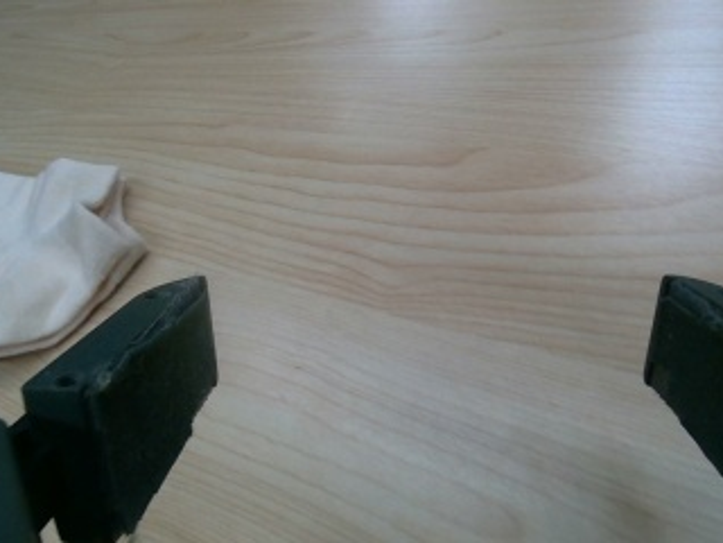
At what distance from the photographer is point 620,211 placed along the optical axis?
161mm

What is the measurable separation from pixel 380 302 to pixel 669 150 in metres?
0.120

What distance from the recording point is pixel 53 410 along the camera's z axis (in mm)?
61

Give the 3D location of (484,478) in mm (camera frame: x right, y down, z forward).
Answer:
(31, 51, 120)

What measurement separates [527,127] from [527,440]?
5.16 inches

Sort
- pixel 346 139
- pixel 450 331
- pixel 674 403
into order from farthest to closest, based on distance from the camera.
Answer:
pixel 346 139
pixel 450 331
pixel 674 403

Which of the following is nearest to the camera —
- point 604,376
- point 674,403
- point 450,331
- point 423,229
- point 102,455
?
point 102,455

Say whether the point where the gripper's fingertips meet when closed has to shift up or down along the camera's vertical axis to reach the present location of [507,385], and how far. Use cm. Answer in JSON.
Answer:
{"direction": "down", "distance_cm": 2.5}

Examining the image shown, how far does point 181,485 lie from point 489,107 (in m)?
0.186

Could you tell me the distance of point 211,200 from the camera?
0.220 meters

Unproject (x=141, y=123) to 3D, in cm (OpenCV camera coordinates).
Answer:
(-12.3, -8.3, 28.2)

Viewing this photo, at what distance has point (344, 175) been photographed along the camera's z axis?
0.208 metres

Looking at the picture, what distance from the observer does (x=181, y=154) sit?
0.249m

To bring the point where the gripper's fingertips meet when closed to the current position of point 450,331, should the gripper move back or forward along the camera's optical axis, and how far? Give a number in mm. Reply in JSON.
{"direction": "forward", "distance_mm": 36}

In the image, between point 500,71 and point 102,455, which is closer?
point 102,455

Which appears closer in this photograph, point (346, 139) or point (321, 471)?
point (321, 471)

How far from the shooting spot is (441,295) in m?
0.157

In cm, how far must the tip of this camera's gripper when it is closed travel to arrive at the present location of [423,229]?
6.9

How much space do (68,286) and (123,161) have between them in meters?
0.094

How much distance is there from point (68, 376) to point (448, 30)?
26.6cm

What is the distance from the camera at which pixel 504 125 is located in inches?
8.03

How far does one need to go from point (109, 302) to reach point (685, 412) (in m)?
0.189

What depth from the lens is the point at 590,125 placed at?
0.191 m

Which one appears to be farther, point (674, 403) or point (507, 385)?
point (507, 385)

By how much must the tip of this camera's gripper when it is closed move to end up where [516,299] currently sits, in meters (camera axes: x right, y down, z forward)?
(0.033, 0.002, 0.038)

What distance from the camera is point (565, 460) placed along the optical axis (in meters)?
0.117

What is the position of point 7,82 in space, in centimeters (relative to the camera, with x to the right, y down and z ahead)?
(-25.7, -13.8, 37.2)
